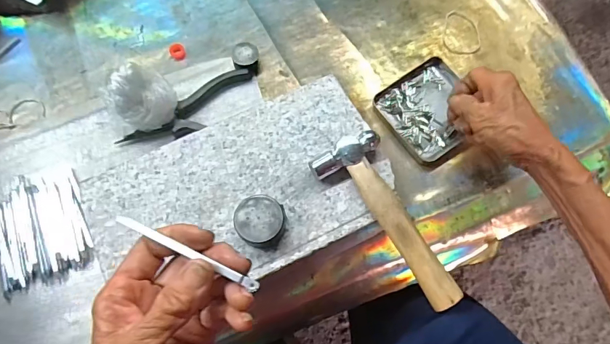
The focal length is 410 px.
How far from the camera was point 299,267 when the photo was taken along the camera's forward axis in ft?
1.264

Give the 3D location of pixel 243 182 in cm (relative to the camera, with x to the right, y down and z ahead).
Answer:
(-5.1, 1.0, 34.1)

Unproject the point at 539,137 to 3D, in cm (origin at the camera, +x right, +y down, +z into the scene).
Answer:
(19.5, -2.8, 33.6)

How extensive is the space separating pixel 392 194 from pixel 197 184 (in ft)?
0.526

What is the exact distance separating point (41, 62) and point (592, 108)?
0.624 metres

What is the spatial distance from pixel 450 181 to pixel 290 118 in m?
0.181

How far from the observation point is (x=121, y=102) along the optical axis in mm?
400

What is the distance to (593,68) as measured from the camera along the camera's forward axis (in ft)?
3.741

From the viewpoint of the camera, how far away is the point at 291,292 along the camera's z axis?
1.273 ft

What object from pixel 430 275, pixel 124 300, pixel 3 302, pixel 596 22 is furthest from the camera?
pixel 596 22

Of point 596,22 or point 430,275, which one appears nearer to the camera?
point 430,275

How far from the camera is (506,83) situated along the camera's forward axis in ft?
1.192

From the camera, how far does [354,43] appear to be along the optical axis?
488 millimetres

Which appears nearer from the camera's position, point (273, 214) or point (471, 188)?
point (273, 214)

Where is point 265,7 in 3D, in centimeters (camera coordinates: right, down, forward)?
(-4.8, -19.9, 50.9)

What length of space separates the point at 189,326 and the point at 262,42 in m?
0.352

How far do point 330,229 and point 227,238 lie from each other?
82 mm

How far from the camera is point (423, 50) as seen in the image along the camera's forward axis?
483mm

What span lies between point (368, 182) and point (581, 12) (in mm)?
1313

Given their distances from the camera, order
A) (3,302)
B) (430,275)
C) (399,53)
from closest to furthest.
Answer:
1. (430,275)
2. (3,302)
3. (399,53)

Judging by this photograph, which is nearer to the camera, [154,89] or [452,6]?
[154,89]

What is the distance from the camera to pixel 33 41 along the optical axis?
504 millimetres

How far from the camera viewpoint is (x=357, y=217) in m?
0.328
